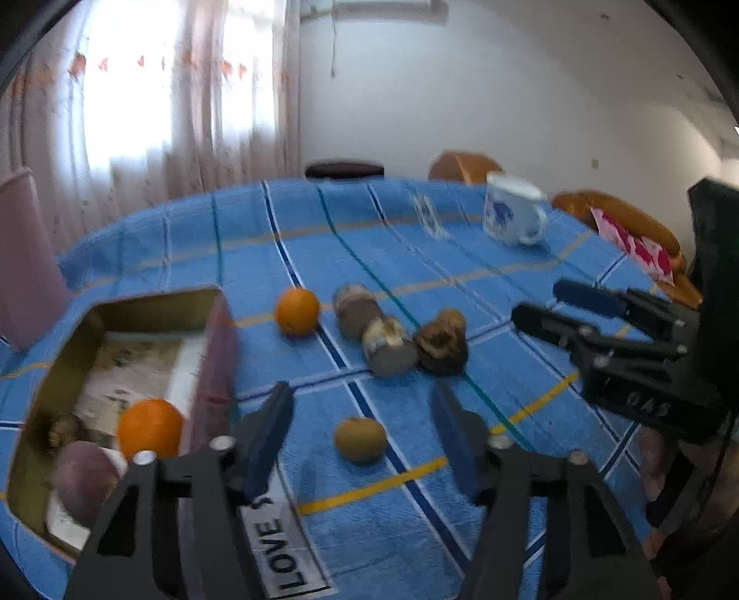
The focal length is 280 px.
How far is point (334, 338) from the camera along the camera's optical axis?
216mm

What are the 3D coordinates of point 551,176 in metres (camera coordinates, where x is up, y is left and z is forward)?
(1.316, -1.790, 1.978)

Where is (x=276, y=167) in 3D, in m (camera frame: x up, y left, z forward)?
(1.130, 0.644, 1.867)

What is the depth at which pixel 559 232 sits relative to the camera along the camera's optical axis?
38.6cm

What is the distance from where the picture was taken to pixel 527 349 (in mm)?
209

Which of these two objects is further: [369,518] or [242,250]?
[242,250]

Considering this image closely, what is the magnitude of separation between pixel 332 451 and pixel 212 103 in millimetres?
1650

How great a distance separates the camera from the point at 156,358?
0.182 meters

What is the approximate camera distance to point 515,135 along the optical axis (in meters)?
1.845

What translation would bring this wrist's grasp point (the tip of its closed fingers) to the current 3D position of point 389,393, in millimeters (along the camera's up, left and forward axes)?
(-15, -18, 46)

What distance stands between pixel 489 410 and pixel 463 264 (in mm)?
205

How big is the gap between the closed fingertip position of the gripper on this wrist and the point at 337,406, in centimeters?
4.5

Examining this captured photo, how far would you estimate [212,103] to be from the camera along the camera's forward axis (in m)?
0.999

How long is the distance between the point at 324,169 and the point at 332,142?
0.564m

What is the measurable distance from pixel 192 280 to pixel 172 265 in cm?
5.8

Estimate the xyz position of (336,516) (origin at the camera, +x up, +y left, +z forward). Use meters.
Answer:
(-0.099, 0.013, 0.113)

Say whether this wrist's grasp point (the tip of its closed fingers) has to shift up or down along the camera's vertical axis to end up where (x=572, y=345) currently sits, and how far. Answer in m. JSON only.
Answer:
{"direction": "up", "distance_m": 0.021}

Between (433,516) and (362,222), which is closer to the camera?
(433,516)

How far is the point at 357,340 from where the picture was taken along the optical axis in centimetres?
20.9

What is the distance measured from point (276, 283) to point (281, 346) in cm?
9.1

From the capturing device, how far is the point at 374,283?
27.9 cm

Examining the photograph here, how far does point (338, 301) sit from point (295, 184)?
259 mm

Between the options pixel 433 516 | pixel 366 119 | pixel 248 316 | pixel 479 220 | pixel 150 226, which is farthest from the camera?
pixel 366 119

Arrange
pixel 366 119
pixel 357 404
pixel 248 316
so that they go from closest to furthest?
pixel 357 404 → pixel 248 316 → pixel 366 119

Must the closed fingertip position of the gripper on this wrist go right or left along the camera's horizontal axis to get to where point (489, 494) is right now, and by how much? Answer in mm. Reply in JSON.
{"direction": "right", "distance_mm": 34}

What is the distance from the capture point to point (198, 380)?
0.120m
